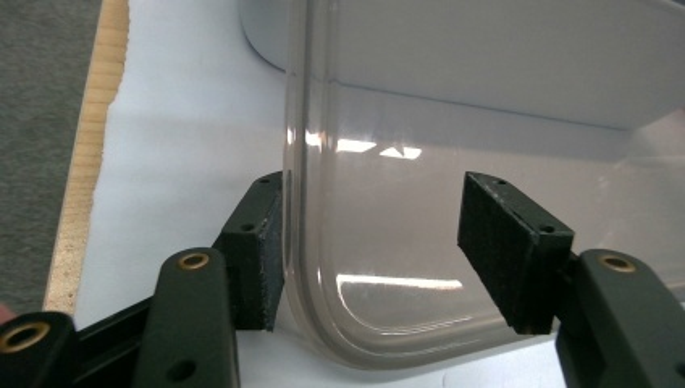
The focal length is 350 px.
Question: Is it the case that the point at <254, 295> lies farther from the camera than the point at <441, 359>? (Y/N)
Answer: N.

Question: Is it the case that the point at <425, 217> lies farther from the camera than the point at <605, 210>? (Y/N)
Answer: N.

Question: Is it the case that the point at <176, 136> lies farther from the camera than the point at <466, 193>? (Y/N)
Answer: Y.

Question: What's the distance to the point at <186, 219> from the camera position, in cm? Leave out the unit.
Answer: 11.1

Question: what is distance between the point at <466, 193> and the point at <254, 295>
Use cm. Leave out the unit.
Answer: 6.3

